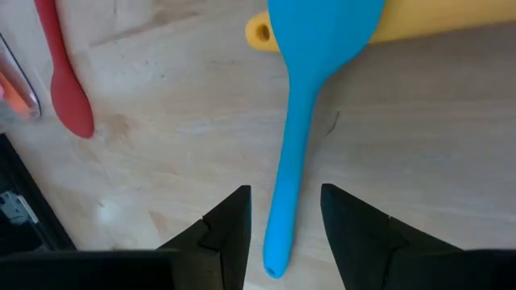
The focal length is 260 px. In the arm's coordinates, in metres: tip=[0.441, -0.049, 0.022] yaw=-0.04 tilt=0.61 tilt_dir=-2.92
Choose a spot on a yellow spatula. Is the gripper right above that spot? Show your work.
Yellow spatula: pixel (435, 20)
Going straight down, the gripper lands at: (293, 183)
Error right in the image: about 0.036 m
Error up in the image: about 0.067 m
Image right, in the arm's axes = (cos(yaw), sin(yaw)) = (cos(-0.04), sin(-0.04)) = (0.999, -0.040)
Image up, in the arm's axes = (-sin(yaw), cos(yaw)) = (0.040, 0.999)
Move = error right * image right + error up * image up = 0.036 * (0.999, -0.040) + 0.067 * (0.040, 0.999) = (0.039, 0.065) m
New position = tip + move = (0.441, -0.049) + (0.039, 0.065) = (0.480, 0.016) m
Distance to move = sqrt(0.039^2 + 0.065^2) = 0.076 m
Lined up (within 0.02 m)? 0.076 >= 0.02, so no
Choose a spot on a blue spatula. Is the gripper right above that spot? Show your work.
Blue spatula: pixel (292, 145)
Going straight down, the gripper lands at: (293, 183)
Error right in the image: about -0.001 m
Error up in the image: about 0.020 m
Image right, in the arm's axes = (cos(yaw), sin(yaw)) = (cos(-0.04), sin(-0.04)) = (0.999, -0.040)
Image up, in the arm's axes = (-sin(yaw), cos(yaw)) = (0.040, 0.999)
Move = error right * image right + error up * image up = -0.001 * (0.999, -0.040) + 0.020 * (0.040, 0.999) = (0.000, 0.020) m
New position = tip + move = (0.441, -0.049) + (0.000, 0.020) = (0.441, -0.029) m
Distance to move = sqrt(0.000^2 + 0.020^2) = 0.02000 m
Lined up (within 0.02 m)? 0.02000 >= 0.02, so no
